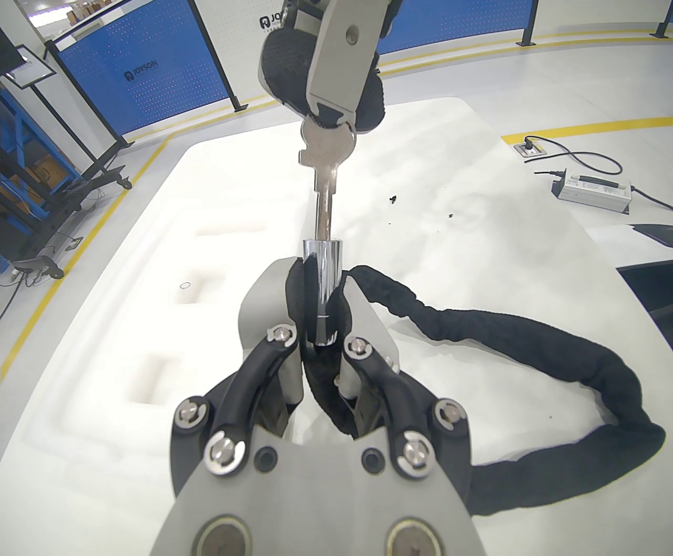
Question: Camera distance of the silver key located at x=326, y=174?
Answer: 12 centimetres

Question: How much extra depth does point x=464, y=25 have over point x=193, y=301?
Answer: 188 centimetres

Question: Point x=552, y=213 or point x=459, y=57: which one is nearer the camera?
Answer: point x=552, y=213

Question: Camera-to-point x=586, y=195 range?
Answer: 95 centimetres

